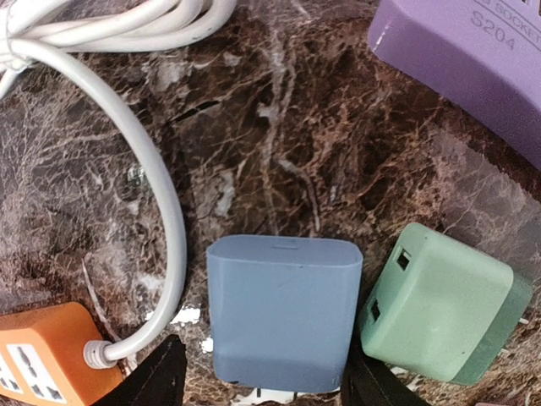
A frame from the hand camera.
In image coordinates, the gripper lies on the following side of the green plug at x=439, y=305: left.
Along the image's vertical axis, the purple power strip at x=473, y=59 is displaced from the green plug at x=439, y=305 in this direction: up.
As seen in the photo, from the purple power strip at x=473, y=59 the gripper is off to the left.
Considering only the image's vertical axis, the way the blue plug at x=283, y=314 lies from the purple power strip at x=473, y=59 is down.
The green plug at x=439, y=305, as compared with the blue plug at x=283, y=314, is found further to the right in the image.
